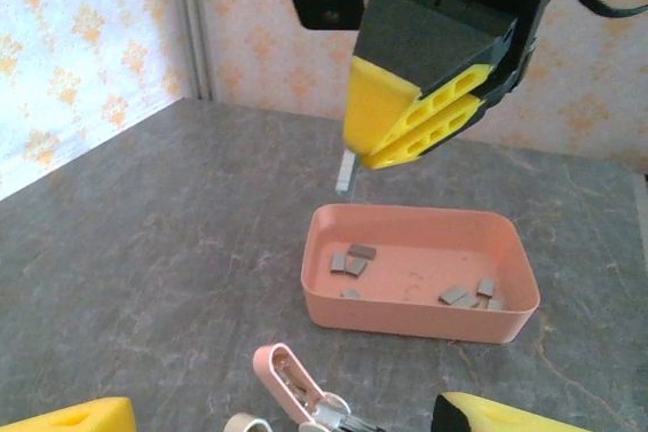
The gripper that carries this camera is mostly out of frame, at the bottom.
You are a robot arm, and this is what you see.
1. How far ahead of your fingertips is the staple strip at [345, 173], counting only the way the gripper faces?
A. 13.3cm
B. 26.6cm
A.
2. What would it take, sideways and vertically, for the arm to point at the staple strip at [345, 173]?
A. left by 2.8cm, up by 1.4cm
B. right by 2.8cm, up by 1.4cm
B.
